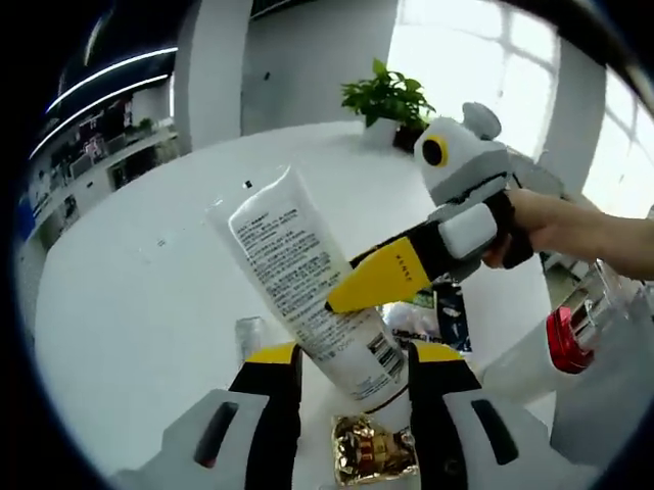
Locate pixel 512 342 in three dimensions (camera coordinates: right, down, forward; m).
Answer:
(0.202, 0.111, 0.192)

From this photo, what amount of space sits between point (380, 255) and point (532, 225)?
129mm

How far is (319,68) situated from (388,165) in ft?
7.11

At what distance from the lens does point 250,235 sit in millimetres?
97

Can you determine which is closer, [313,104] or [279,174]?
[279,174]

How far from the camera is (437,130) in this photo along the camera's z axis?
140 mm

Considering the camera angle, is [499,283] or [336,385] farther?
[499,283]

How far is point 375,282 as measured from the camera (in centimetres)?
9.9

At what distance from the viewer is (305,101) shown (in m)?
2.06

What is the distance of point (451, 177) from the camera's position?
0.475 ft

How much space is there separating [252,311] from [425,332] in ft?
0.58

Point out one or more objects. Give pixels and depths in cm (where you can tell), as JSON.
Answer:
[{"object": "white table", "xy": [143, 276]}, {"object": "red-capped bottle", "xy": [567, 339]}, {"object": "white tube", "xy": [296, 276], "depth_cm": 10.1}, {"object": "potted plant", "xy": [388, 97], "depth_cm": 66.0}, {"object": "small clear bottle", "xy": [250, 335]}]

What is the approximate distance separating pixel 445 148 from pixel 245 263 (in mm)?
155

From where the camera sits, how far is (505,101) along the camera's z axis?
1241mm

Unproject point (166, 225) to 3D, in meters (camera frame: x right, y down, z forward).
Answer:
(-0.325, -0.048, 0.283)

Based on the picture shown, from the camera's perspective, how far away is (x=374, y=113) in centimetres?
67.2

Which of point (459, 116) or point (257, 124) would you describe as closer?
point (459, 116)

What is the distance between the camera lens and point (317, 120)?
7.123 ft
